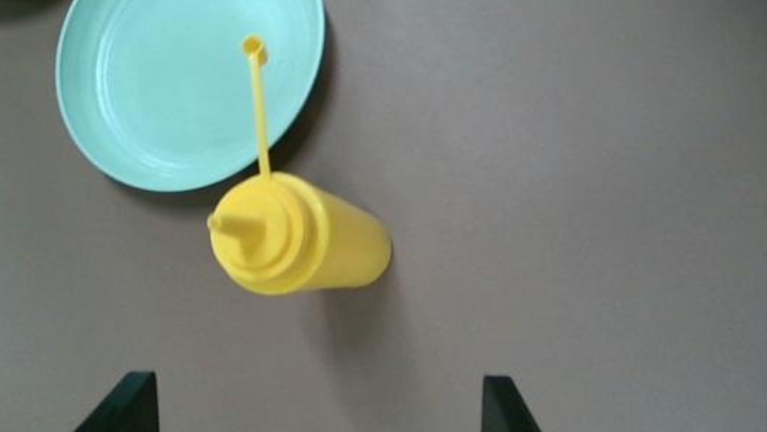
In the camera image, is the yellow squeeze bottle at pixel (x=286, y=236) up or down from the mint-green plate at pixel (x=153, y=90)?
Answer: Down.
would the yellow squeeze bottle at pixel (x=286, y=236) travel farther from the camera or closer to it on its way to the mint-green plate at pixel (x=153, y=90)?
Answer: Farther.
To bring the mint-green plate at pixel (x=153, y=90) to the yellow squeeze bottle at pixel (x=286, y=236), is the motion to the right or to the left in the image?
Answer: Right.
